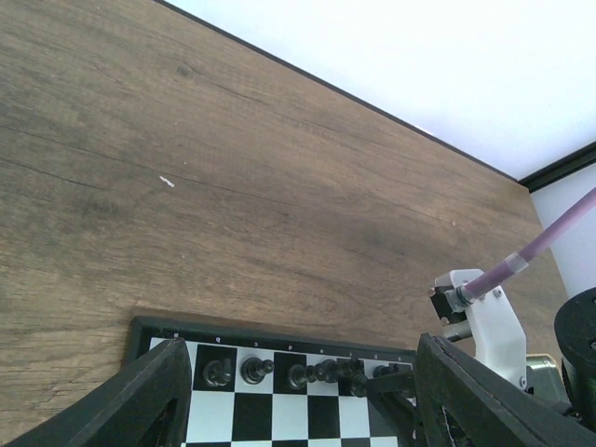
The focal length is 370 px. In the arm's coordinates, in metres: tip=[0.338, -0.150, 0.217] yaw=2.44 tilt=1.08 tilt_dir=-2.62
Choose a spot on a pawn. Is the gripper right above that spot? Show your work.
Pawn: at (255, 368)
Spot straight below the gripper: (141, 410)
Gap right in the image ≈ 0.071 m
Gap up in the image ≈ 0.030 m
Image right, in the arm's axes = (cos(yaw), sin(yaw)) = (cos(2.44), sin(2.44)) = (-0.764, 0.645)
Image up, in the arm's axes = (-sin(yaw), cos(yaw)) = (-0.645, -0.764)
Move = gap right × image right + gap up × image up = 0.071 × (-0.764, 0.645) + 0.030 × (-0.645, -0.764) = (-0.074, 0.023) m
Target = tip + move = (0.338, -0.150) + (-0.074, 0.023) = (0.264, -0.127) m
Distance to move = √((-0.074)² + 0.023²) = 0.077 m
Lined up (within 0.02 m)? 0.077 ≥ 0.02, so no
